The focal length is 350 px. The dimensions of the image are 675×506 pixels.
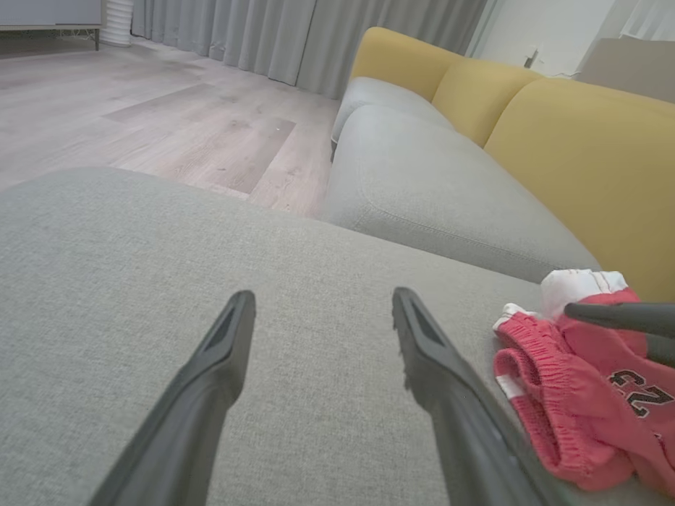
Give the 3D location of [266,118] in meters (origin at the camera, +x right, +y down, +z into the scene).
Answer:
(-0.438, -0.831, 2.196)

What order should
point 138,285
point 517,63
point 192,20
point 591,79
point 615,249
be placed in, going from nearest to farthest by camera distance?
1. point 138,285
2. point 615,249
3. point 591,79
4. point 517,63
5. point 192,20

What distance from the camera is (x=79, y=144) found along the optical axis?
118.3cm

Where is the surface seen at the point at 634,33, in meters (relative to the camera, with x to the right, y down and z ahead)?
(1.239, -0.917, 1.491)

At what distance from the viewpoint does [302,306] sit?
27.8cm

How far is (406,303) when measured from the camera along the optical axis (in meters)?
0.096

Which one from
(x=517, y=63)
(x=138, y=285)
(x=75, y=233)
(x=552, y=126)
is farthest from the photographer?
(x=517, y=63)

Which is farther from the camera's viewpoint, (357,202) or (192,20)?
(192,20)

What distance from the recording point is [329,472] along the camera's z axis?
0.181m

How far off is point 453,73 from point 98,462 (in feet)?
8.794

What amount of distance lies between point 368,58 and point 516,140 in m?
1.677

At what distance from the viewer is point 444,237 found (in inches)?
25.27

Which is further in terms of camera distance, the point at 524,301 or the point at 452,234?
the point at 452,234

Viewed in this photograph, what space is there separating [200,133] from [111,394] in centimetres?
165.7

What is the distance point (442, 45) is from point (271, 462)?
3849 mm

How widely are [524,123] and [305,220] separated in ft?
4.035

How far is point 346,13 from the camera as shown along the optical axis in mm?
3209

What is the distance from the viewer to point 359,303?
0.994ft

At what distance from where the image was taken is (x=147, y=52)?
2.808 m

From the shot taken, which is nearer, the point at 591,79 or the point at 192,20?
the point at 591,79

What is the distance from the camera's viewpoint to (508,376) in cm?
26.4

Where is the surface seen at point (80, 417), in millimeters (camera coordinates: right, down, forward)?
(-130, 83, 166)

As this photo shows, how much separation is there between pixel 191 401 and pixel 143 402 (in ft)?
0.485
